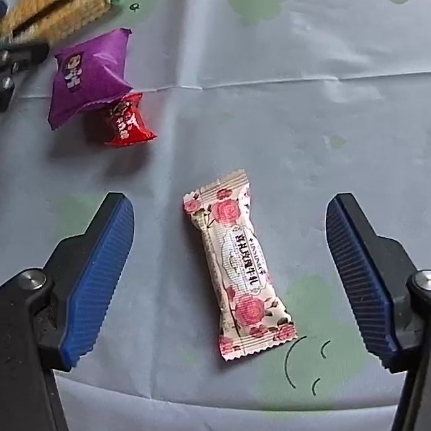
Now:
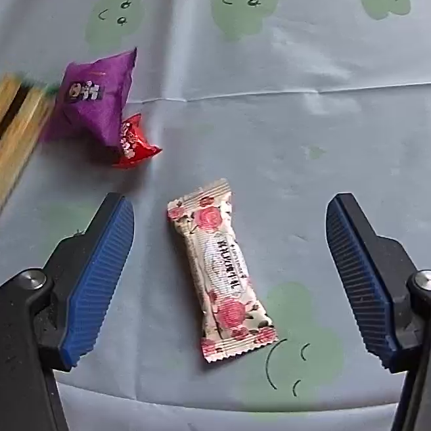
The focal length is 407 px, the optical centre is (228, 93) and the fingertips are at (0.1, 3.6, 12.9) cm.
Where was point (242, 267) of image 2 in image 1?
[261, 262]
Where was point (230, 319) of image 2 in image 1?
[248, 316]
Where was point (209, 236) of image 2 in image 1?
[227, 230]
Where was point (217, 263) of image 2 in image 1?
[235, 258]
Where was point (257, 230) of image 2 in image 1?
[276, 224]
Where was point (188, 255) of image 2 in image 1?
[205, 250]
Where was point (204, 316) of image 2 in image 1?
[222, 313]
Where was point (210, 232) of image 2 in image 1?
[228, 226]
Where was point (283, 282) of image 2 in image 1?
[303, 277]
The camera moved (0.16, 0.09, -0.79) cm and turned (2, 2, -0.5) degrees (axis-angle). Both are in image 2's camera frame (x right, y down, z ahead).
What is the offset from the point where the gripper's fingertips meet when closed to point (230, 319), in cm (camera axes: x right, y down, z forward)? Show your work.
In image 1: (248, 316)
Lens distortion: too large to triangulate
Estimated depth ≈ 15.9 cm
Right of the camera ≈ 0.1 cm
Down from the camera ≈ 9.9 cm
From the fingertips = (right, down, depth) - fingertips = (0.1, 9.9, 15.9) - (0.1, 3.6, 12.9) = (0.0, 6.3, 3.0) cm
Is that point where the fingertips would close? no
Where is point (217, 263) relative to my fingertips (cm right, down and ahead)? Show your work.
In image 1: (235, 258)
Lens distortion: too large to triangulate
Estimated depth ≈ 17.1 cm
Right of the camera ≈ -0.5 cm
Down from the camera ≈ 7.6 cm
From the fingertips = (right, down, depth) - fingertips = (-0.5, 7.6, 17.1) - (0.1, 3.6, 12.9) = (-0.6, 4.0, 4.2) cm
Is that point where the fingertips would close? no
